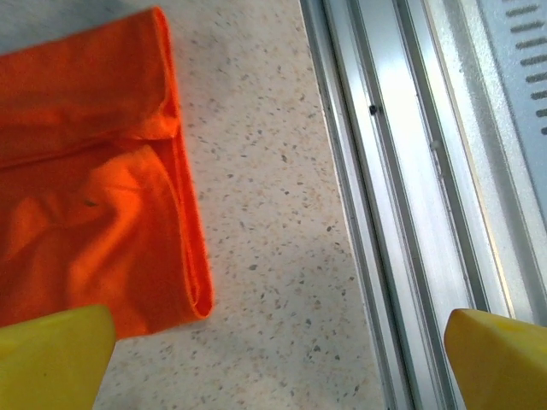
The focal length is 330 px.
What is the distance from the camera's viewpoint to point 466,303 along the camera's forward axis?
19.2 cm

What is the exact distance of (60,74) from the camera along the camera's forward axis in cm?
23.9

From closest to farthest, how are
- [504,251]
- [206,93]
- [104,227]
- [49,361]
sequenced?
[49,361]
[504,251]
[104,227]
[206,93]

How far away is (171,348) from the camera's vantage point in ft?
0.707

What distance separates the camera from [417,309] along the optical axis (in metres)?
0.194

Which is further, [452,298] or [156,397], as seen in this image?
[156,397]

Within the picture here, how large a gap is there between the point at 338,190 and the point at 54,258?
0.637ft

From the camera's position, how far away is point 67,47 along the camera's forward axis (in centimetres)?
24.1

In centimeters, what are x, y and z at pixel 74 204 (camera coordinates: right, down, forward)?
(-12.6, 0.0, 21.0)

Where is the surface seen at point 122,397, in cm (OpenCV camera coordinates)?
(-10.0, 12.7, 21.7)

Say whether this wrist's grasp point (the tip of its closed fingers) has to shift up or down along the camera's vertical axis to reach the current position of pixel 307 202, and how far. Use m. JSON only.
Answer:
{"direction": "up", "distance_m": 0.035}

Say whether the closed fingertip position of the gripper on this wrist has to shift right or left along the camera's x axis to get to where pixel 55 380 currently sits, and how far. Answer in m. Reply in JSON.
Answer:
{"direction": "left", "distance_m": 0.048}

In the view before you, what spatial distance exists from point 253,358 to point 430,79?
0.678 feet

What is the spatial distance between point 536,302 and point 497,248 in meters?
0.035

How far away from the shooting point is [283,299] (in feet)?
0.679

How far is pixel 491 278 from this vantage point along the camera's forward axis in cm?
18.9

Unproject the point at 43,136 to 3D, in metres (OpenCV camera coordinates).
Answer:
(-0.164, -0.049, 0.235)

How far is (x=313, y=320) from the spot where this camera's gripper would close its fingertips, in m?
0.118

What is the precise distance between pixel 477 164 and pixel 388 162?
5.1cm

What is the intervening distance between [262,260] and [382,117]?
4.64 inches

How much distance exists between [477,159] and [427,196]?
0.119 feet

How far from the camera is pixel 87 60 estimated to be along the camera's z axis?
23.6cm

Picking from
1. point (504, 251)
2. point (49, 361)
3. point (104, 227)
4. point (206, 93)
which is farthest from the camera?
point (206, 93)

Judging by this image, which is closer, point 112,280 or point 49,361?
point 49,361

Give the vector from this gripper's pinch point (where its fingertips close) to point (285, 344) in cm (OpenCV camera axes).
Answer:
(0.6, 5.2, 11.1)

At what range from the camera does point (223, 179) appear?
8.75 inches

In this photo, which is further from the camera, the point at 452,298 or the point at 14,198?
the point at 14,198
